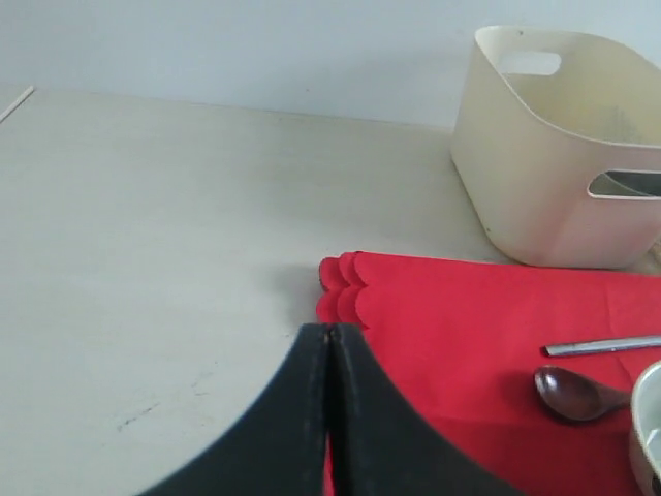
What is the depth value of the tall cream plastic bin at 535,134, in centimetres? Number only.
41.0

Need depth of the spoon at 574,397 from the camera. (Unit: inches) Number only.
14.4

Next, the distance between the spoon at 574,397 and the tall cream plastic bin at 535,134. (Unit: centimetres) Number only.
20.0

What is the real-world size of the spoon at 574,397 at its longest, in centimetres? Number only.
5.7

